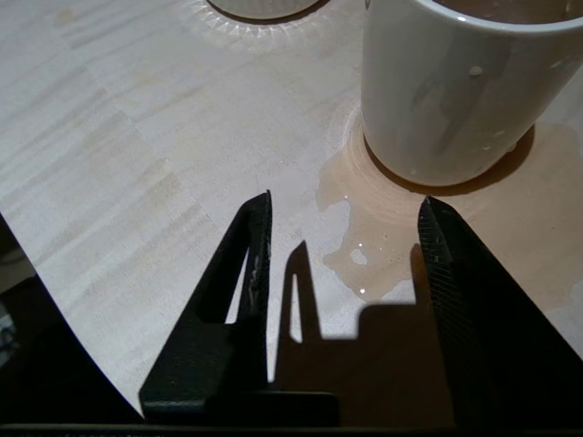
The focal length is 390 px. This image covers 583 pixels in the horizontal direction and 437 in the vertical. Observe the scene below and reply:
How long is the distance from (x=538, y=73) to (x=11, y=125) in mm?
251

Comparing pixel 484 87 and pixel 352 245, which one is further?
pixel 352 245

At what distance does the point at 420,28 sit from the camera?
0.331ft

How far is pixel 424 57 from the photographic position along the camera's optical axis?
0.108 meters

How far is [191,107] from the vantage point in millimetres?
218

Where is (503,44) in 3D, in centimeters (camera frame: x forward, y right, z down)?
(9.3, 5.3, -4.4)

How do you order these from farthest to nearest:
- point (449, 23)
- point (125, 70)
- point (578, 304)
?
1. point (125, 70)
2. point (578, 304)
3. point (449, 23)

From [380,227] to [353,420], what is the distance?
0.277ft

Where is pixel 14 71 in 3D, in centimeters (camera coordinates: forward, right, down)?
(23.9, -16.1, -8.6)

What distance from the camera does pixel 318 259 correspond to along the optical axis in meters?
0.181

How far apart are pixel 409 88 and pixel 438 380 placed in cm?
11.7

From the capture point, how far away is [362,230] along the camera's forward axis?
0.607 feet

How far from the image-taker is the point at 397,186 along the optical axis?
0.626 feet

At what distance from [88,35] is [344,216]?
0.194 metres

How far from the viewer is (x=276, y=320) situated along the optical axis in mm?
172

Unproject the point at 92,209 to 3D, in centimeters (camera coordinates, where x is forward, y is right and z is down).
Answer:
(19.9, -9.7, -0.4)

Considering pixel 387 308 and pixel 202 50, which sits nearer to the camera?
pixel 387 308

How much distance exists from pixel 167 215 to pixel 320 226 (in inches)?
2.93

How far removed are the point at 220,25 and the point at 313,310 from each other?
7.02 inches

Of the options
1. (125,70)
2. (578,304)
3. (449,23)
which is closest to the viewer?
(449,23)

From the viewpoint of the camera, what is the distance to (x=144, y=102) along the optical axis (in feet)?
0.727

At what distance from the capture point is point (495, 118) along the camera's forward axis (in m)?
0.122

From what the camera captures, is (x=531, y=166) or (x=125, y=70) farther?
(x=125, y=70)
